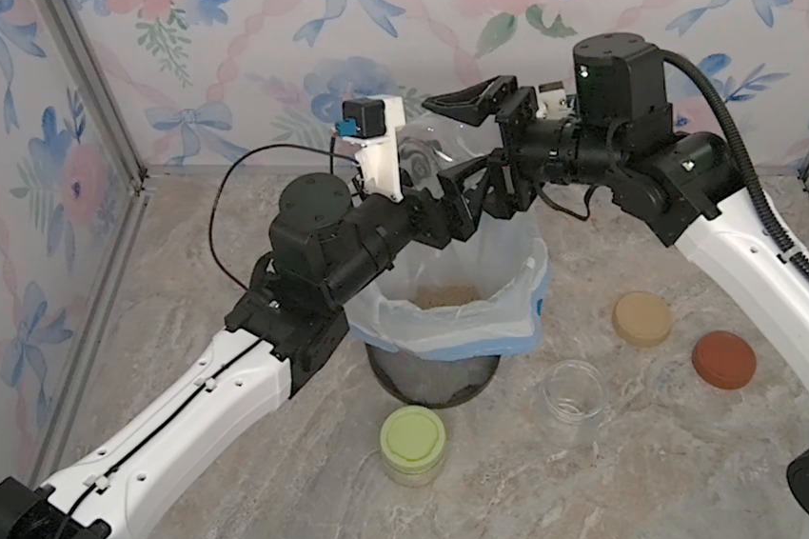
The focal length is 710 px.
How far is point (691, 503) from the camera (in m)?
0.882
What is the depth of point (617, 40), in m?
0.571
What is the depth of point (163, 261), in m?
1.118
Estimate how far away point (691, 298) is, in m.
1.075
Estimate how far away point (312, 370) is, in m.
0.582
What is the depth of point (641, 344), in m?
1.019
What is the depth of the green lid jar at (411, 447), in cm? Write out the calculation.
True size ~ 10.1 cm
Opposite edges: (411, 405), (411, 489)
Apparent size = 489 - 405 = 84 px
Distance = focal length * true size / apparent size = 710 * 10.1 / 84 = 85.4 cm
